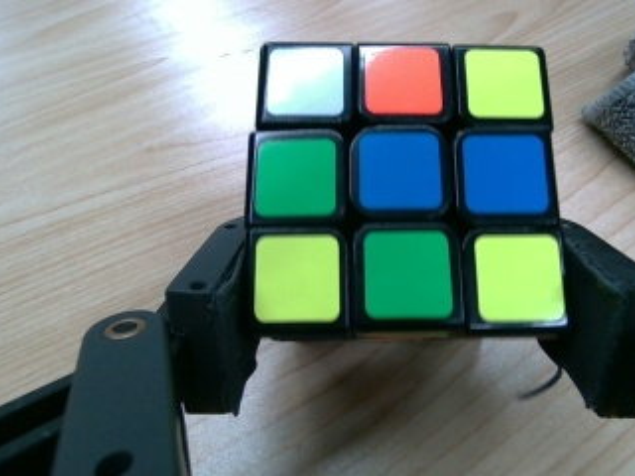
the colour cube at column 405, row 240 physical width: 6.1cm
